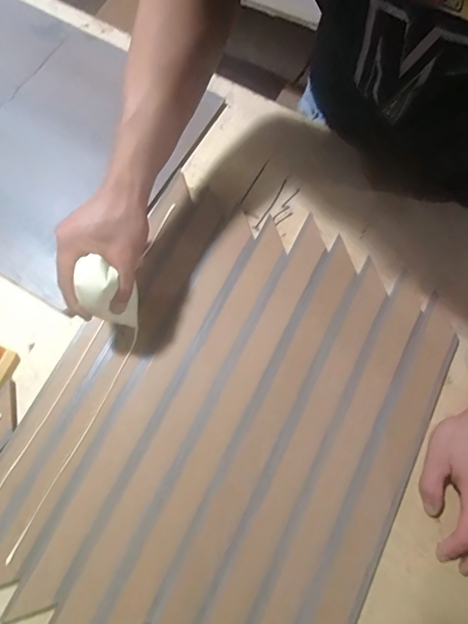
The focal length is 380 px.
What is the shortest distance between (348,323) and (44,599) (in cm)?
44.2

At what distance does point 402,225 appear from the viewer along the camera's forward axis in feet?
1.721

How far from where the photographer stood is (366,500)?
0.400 metres

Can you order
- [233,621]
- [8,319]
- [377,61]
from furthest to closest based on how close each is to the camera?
1. [8,319]
2. [233,621]
3. [377,61]

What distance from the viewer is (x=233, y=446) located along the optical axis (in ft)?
1.331

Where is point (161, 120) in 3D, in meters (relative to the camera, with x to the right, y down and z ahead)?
(-0.068, -0.179, 0.364)

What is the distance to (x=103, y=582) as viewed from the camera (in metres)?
0.363

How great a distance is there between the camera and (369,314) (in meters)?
0.467

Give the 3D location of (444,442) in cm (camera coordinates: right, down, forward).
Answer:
(22.8, 14.3, 40.8)

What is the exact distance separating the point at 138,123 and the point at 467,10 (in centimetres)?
26.1

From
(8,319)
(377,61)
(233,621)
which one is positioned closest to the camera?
(377,61)

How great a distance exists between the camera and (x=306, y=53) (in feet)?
4.821

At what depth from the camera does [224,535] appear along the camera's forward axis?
38.0 cm

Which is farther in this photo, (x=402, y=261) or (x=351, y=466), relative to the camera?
(x=402, y=261)

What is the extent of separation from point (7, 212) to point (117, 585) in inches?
18.09

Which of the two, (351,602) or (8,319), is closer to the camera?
(351,602)

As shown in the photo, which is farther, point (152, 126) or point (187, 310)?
point (187, 310)

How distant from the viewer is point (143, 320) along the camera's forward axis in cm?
44.4

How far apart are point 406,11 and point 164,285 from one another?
326mm

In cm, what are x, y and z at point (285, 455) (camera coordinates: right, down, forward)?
(5.7, 15.9, 41.1)

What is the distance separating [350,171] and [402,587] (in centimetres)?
51.2

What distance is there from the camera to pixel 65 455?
401 mm

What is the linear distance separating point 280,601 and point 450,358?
32.9 cm
